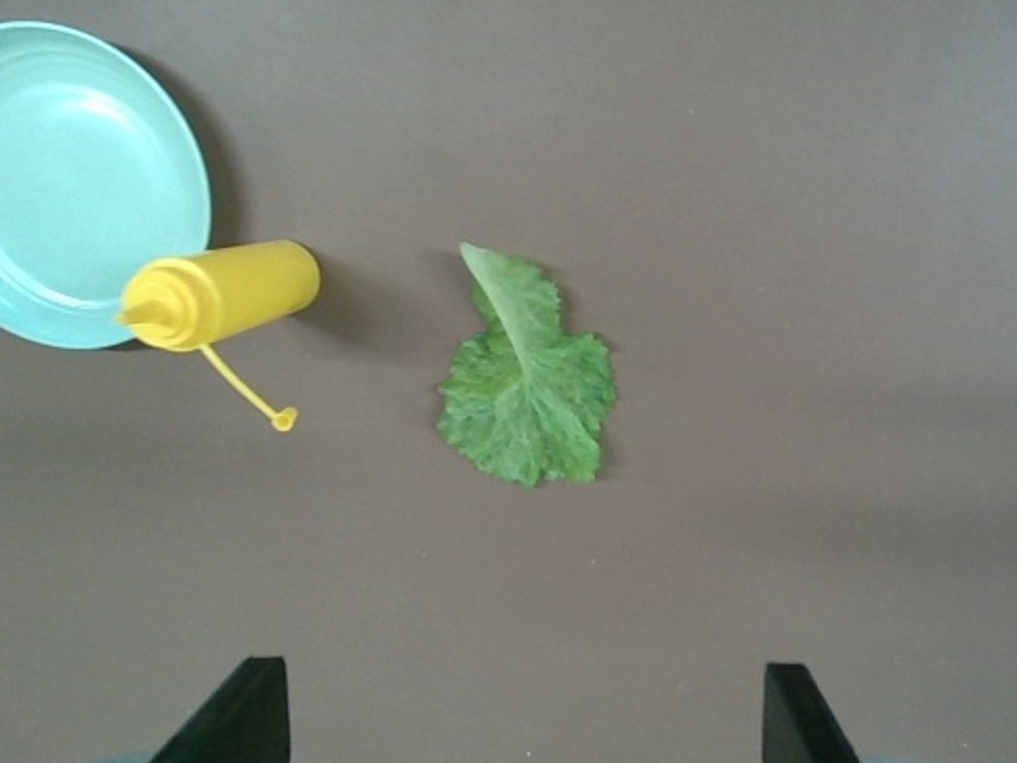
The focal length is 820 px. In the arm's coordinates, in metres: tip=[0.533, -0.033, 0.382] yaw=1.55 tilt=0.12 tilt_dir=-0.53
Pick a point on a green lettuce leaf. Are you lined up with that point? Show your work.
Green lettuce leaf: at (526, 387)
Going straight down, the gripper lands at: (599, 350)
Gap right in the picture: about -0.046 m
Gap up in the picture: about -0.023 m
Picture right, in the arm's axes = (cos(yaw), sin(yaw)) = (cos(1.55), sin(1.55)) = (0.021, 1.000)
Picture up, in the arm's axes = (-sin(yaw), cos(yaw)) = (-1.000, 0.021)
Move = gap right * picture right + gap up * picture up = -0.046 * (0.021, 1.000) + (-0.023) * (-1.000, 0.021) = (0.022, -0.046) m
New position = tip + move = (0.533, -0.033) + (0.022, -0.046) = (0.555, -0.079) m
Length of the move = sqrt(0.022^2 + (-0.046)^2) = 0.051 m
Lined up (within 0.02 m)? 0.051 >= 0.02, so no
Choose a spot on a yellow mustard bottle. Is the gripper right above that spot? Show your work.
Yellow mustard bottle: at (225, 293)
Going straight down, the gripper lands at: (599, 350)
Gap right in the picture: about -0.185 m
Gap up in the picture: about 0.051 m
Picture right, in the arm's axes = (cos(yaw), sin(yaw)) = (cos(1.55), sin(1.55)) = (0.021, 1.000)
Picture up, in the arm's axes = (-sin(yaw), cos(yaw)) = (-1.000, 0.021)
Move = gap right * picture right + gap up * picture up = -0.185 * (0.021, 1.000) + 0.051 * (-1.000, 0.021) = (-0.055, -0.184) m
New position = tip + move = (0.533, -0.033) + (-0.055, -0.184) = (0.478, -0.217) m
Length of the move = sqrt((-0.055)^2 + (-0.184)^2) = 0.192 m
Lined up (within 0.02 m)? 0.192 >= 0.02, so no
